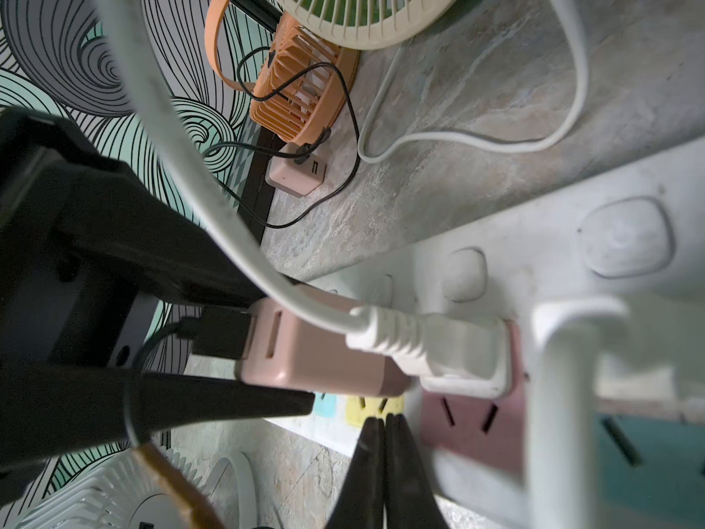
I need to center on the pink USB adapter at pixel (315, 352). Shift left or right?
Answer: Easy: left.
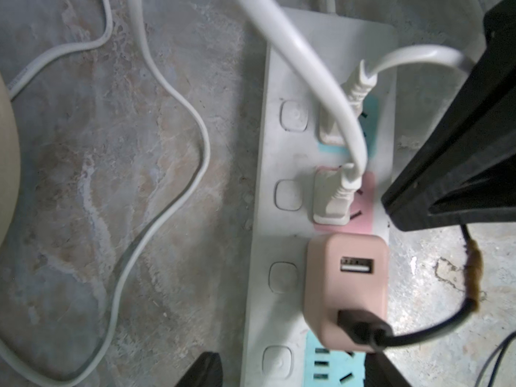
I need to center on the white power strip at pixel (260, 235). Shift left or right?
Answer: Easy: left.
